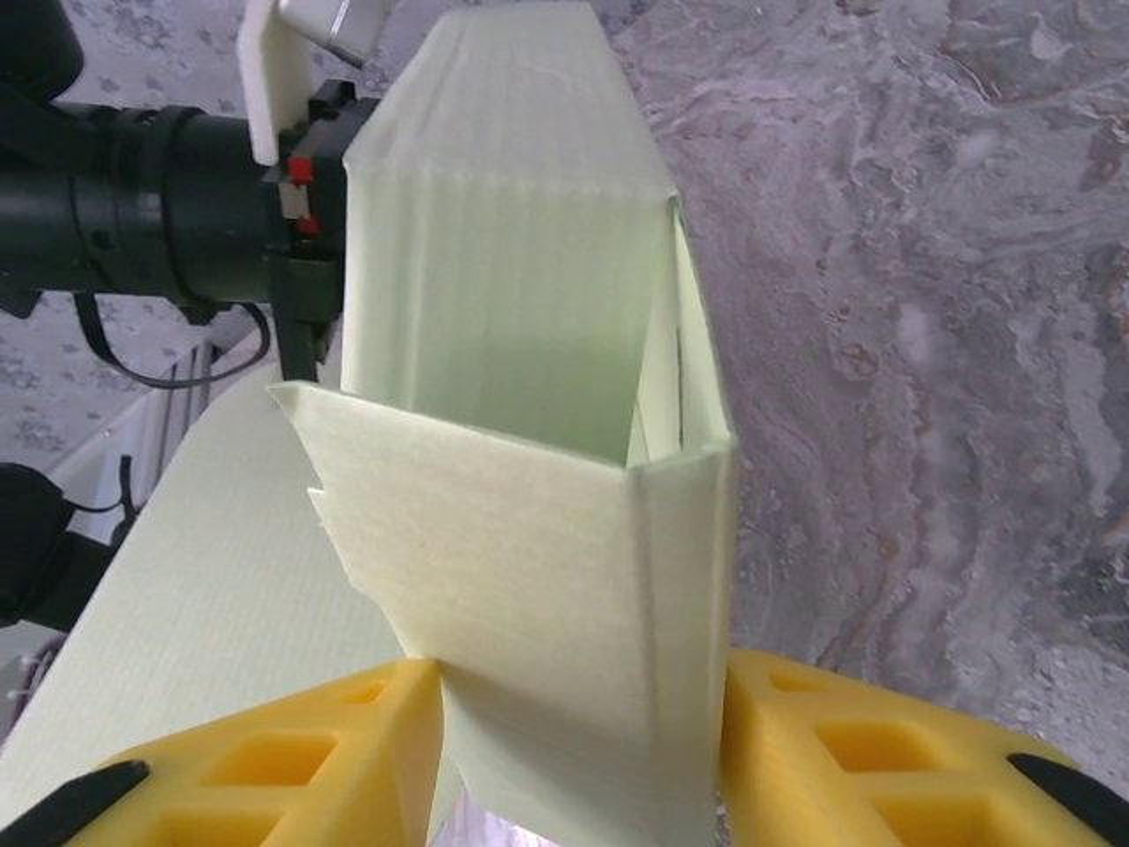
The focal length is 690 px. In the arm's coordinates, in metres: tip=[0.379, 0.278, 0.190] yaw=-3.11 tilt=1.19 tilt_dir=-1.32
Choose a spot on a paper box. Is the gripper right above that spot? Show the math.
Paper box: pixel (526, 457)
Spot straight below the gripper: (574, 685)
Error right in the picture ≈ 0.017 m, ignoring height (the point only appears left of the landing spot because of the viewpoint)
Error up in the picture ≈ 0.005 m
Picture right, in the arm's axes = (cos(yaw), sin(yaw)) = (cos(-3.11), sin(-3.11)) = (-1.000, -0.032)
Picture up, in the arm's axes = (-sin(yaw), cos(yaw)) = (0.032, -1.000)
Move = error right × picture right + error up × picture up = 0.017 × (-1.000, -0.032) + 0.005 × (0.032, -1.000) = (-0.017, -0.006) m
Goal = tip + move = (0.379, 0.278) + (-0.017, -0.006) = (0.362, 0.272) m
Distance to move = √((-0.017)² + (-0.006)²) = 0.018 m
Lined up (within 0.02 m)? 0.018 < 0.02, so yes
